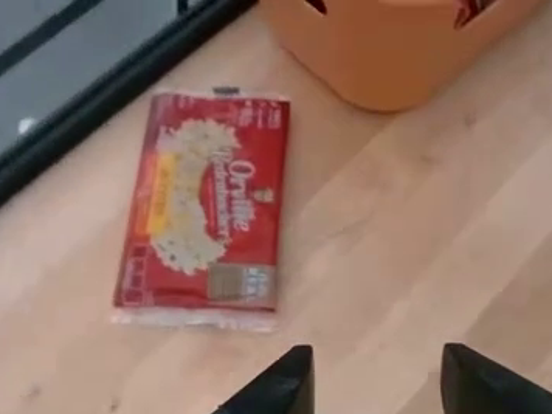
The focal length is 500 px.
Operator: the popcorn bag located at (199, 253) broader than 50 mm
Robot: Yep.
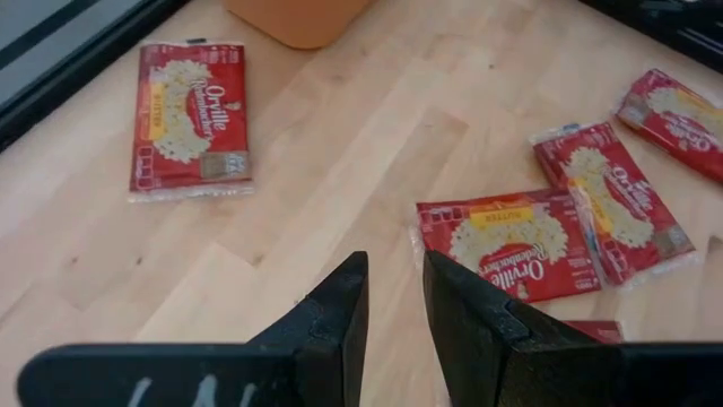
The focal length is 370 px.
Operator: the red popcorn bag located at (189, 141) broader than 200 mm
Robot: Nope.
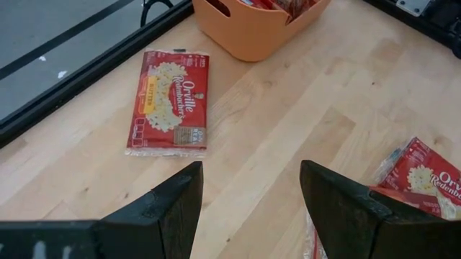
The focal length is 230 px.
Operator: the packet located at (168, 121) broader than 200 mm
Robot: Nope.
